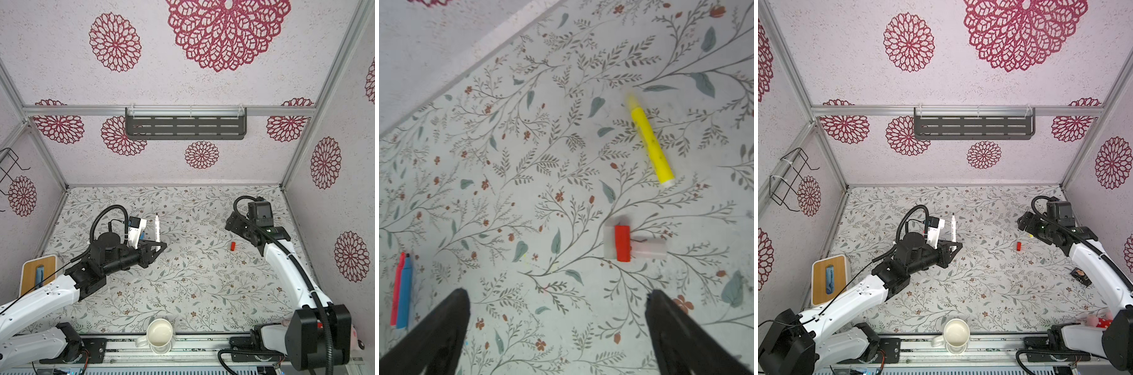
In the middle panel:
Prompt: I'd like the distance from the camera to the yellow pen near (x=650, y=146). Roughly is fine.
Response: 10 inches

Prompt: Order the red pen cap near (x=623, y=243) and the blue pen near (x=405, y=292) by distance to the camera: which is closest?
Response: The red pen cap

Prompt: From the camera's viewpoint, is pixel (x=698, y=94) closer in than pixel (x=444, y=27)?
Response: Yes

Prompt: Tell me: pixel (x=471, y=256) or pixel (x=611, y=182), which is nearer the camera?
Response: Pixel (x=611, y=182)

